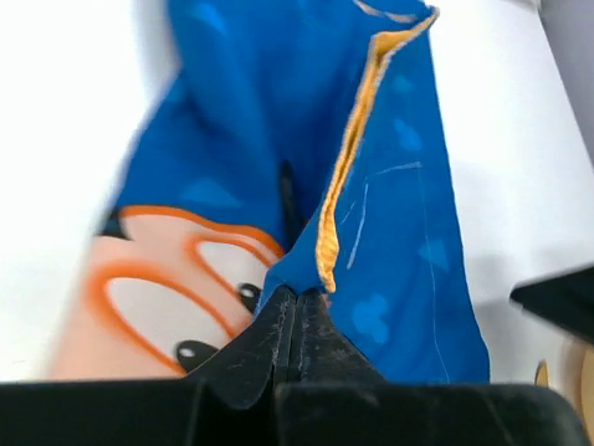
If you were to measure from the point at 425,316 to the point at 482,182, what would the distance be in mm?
181

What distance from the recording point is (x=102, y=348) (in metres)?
0.25

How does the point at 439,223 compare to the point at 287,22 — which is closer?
the point at 287,22

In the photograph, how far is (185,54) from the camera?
12.20 inches

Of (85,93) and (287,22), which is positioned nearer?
(85,93)

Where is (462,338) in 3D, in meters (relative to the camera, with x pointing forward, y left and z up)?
(0.386, -0.135, -0.094)

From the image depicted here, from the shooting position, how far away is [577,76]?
688 millimetres

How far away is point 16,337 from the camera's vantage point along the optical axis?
0.23 meters

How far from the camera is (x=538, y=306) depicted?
1.084 ft

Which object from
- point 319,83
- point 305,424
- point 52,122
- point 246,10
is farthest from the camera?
point 319,83

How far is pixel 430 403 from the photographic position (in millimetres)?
32

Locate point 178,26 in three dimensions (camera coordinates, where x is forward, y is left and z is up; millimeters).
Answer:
(311, 74, 122)

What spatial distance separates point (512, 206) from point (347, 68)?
23.1 centimetres

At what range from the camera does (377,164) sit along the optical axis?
40.0cm

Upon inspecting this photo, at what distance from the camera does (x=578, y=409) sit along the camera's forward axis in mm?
434

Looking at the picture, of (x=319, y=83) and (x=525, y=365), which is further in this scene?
(x=525, y=365)

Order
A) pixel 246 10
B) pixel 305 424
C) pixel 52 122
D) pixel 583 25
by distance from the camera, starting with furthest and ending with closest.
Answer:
1. pixel 583 25
2. pixel 246 10
3. pixel 52 122
4. pixel 305 424

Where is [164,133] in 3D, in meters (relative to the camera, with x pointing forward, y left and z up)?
(0.305, 0.081, 0.055)

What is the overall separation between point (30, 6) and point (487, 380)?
1.356ft

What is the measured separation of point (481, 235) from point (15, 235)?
375mm

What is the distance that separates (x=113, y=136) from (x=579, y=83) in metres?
0.66

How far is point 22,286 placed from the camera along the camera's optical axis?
0.796ft

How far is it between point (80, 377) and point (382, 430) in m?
0.24
